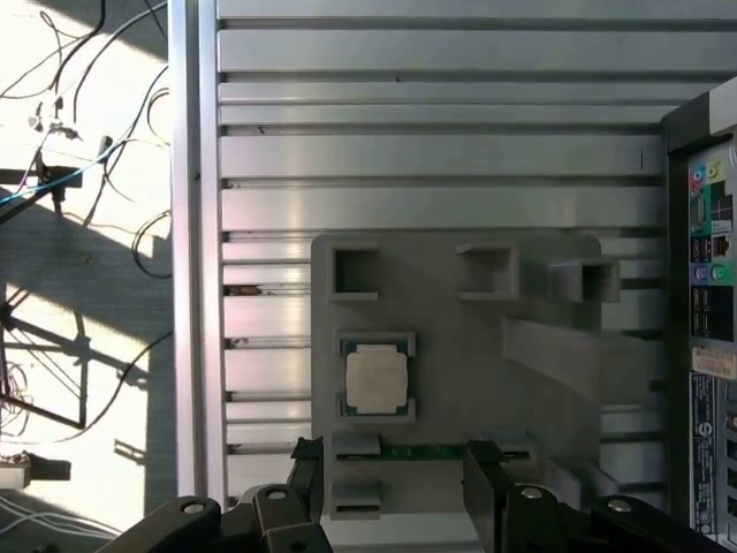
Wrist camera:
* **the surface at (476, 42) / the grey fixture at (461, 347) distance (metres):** 0.230
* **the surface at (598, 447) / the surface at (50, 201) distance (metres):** 1.300
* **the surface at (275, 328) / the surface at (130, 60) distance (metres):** 1.130
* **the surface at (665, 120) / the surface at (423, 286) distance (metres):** 0.216
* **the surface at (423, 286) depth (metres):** 0.335
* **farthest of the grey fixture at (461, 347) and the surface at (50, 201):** surface at (50, 201)
